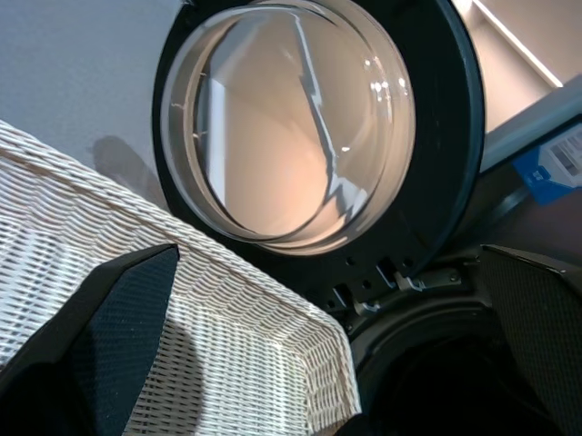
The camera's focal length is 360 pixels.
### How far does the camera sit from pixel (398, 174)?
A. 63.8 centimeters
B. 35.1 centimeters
B

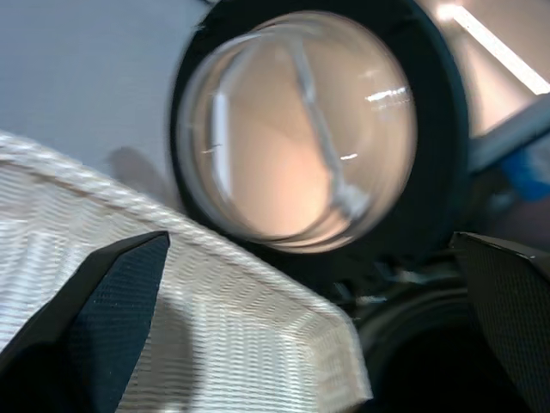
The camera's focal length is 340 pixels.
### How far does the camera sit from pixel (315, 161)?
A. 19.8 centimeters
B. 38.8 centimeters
B

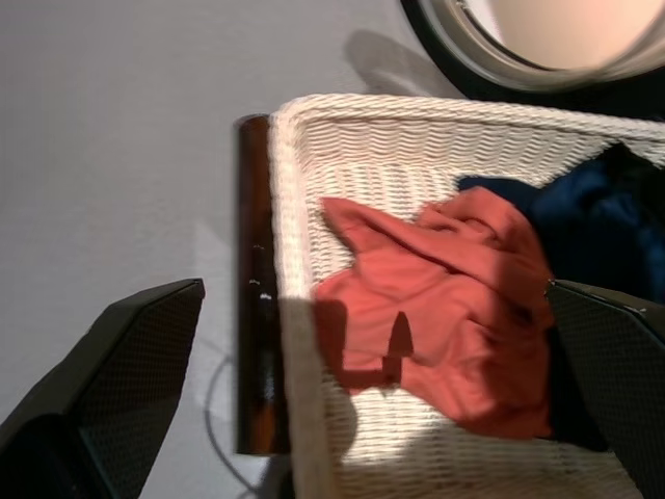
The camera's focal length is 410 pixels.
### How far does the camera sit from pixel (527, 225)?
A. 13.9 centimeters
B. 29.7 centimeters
B

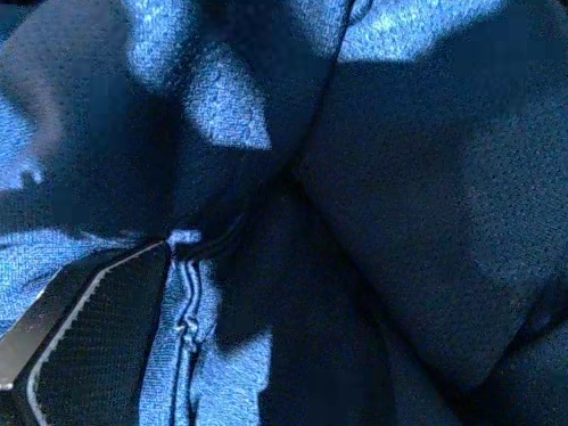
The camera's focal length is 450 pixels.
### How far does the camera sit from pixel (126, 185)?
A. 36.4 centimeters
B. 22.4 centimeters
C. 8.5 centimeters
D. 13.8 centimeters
C

